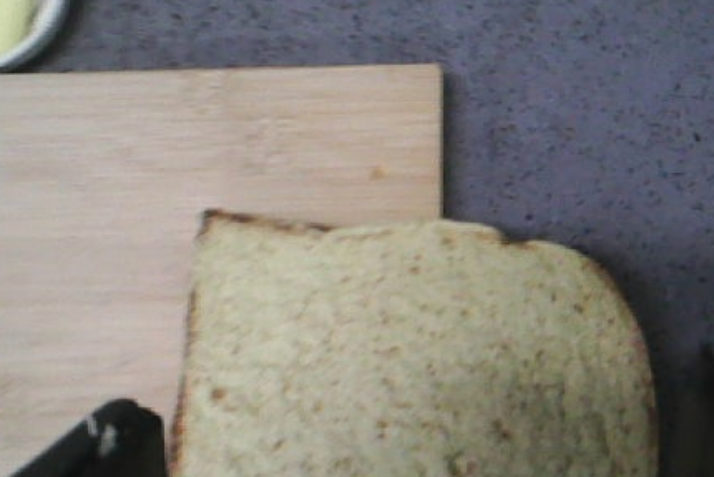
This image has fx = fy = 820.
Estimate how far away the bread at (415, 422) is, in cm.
24.7
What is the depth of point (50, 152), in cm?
29.3
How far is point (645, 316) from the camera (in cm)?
28.1
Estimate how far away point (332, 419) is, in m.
0.25
